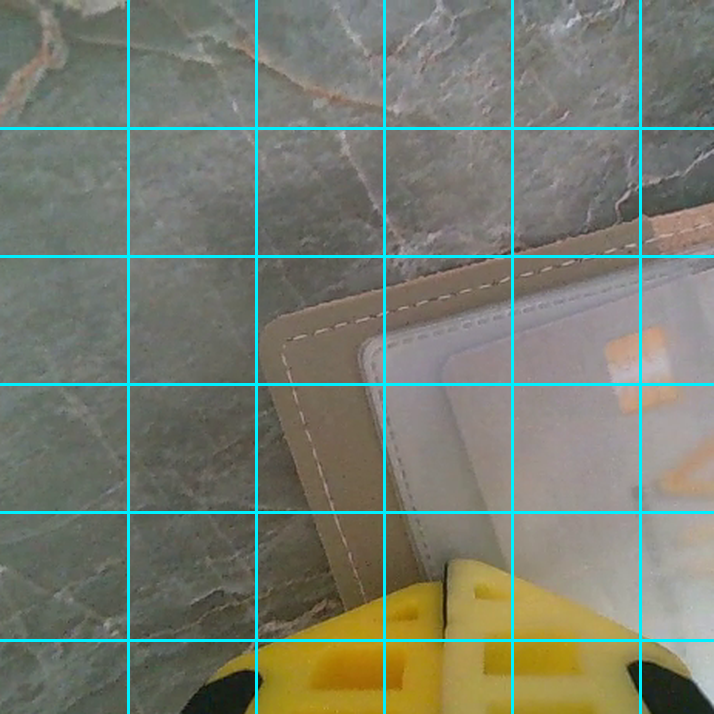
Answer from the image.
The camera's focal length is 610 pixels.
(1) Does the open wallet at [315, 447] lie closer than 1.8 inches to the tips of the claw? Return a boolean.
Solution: true
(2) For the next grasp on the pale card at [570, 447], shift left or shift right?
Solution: right
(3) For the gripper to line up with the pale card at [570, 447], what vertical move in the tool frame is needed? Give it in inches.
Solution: up 0.9 inches
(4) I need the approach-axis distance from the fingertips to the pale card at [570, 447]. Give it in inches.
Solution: about 0.3 inches
